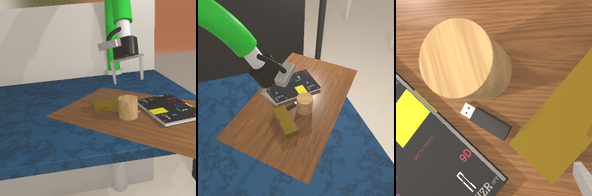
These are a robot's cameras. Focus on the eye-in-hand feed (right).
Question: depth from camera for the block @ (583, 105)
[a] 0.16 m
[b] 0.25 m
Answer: [a]

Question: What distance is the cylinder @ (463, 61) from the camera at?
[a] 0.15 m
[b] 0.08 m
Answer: [a]

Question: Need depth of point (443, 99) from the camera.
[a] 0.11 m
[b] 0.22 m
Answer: [b]

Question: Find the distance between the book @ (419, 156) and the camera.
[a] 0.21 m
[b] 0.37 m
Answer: [a]

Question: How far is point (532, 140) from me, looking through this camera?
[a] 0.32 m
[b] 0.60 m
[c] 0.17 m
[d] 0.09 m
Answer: [c]

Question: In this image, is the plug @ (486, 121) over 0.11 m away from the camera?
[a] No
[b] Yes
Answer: [b]

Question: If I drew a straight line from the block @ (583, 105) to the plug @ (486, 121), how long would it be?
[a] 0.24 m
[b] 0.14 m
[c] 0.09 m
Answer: [c]

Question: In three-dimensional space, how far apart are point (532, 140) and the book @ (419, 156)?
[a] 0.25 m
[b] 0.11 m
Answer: [b]

